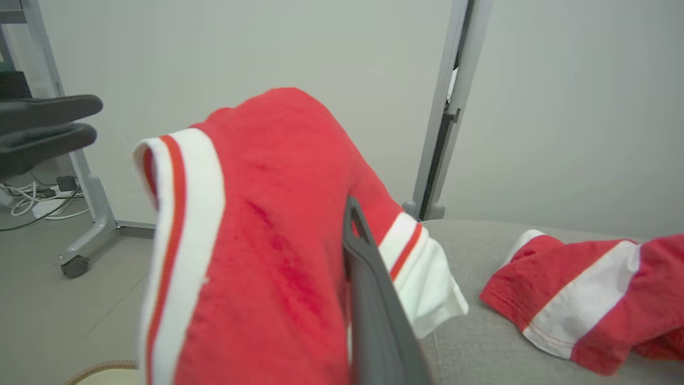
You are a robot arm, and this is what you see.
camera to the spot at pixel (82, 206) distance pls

Depth: 103.7 cm.

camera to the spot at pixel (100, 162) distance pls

Depth: 75.3 cm.

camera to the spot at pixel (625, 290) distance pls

Depth: 21.8 cm.

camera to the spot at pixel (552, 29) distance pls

Depth: 52.5 cm.

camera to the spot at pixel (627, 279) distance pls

Depth: 22.1 cm.

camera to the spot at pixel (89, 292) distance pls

Depth: 68.1 cm.

